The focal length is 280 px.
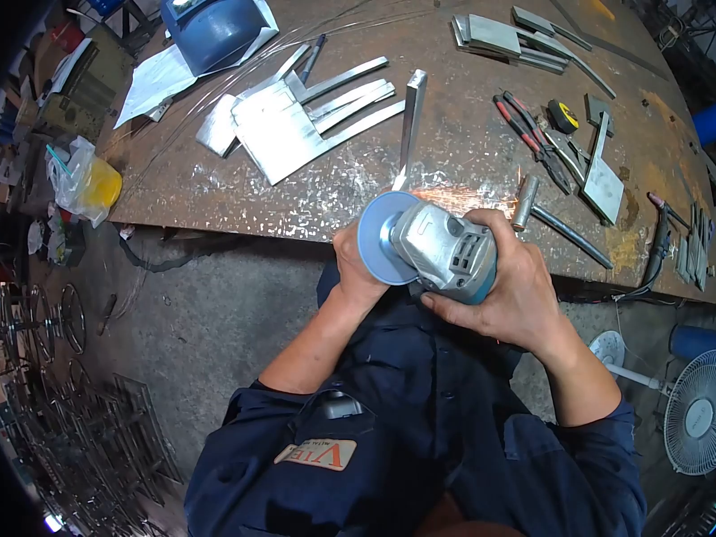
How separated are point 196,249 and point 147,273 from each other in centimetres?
44.2

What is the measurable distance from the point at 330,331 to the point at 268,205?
204mm

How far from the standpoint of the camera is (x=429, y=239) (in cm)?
21.8

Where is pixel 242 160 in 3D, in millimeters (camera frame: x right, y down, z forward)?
(-189, -172, 391)

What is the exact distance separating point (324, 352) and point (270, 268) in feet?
2.577

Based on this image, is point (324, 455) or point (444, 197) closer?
point (324, 455)

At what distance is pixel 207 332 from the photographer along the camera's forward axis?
1.092 meters

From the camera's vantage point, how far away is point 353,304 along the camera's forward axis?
13.21 inches

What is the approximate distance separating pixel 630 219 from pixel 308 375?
2.092ft

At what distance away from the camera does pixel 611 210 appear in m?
0.307

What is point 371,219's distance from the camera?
0.856 ft

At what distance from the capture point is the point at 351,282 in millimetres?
325

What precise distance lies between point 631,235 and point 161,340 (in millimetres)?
1773

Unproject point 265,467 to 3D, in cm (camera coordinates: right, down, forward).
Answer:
(-9.3, 18.6, 19.9)

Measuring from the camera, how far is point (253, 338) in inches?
42.30

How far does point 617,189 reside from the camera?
30.9 centimetres

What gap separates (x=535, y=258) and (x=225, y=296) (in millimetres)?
1133

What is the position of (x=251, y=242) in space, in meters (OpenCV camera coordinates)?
(-0.429, -0.102, 1.045)

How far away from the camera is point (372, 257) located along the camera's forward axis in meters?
0.264
